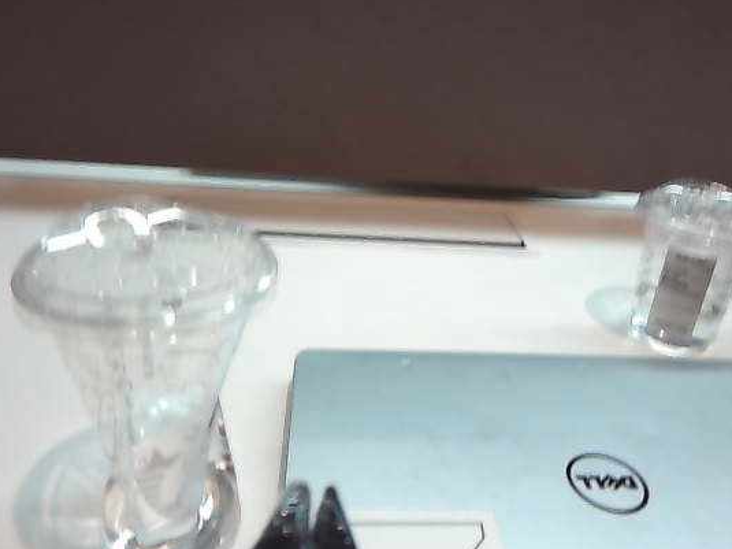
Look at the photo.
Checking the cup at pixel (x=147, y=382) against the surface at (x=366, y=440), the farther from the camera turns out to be the surface at (x=366, y=440).
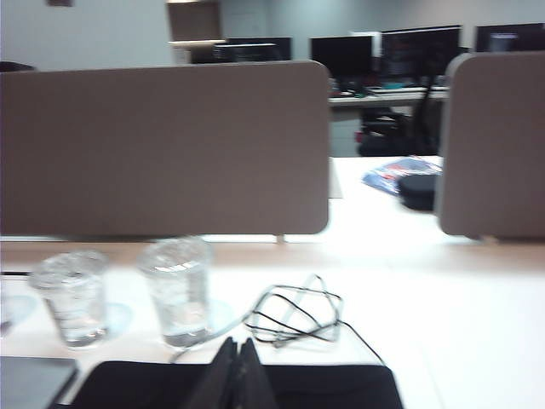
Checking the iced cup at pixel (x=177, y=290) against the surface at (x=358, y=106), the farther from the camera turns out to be the surface at (x=358, y=106).
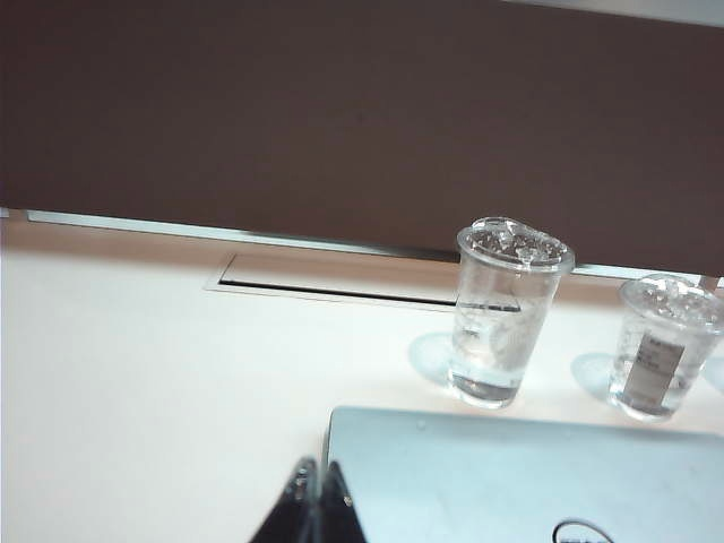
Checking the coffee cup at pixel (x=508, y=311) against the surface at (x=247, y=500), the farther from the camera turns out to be the coffee cup at pixel (x=508, y=311).
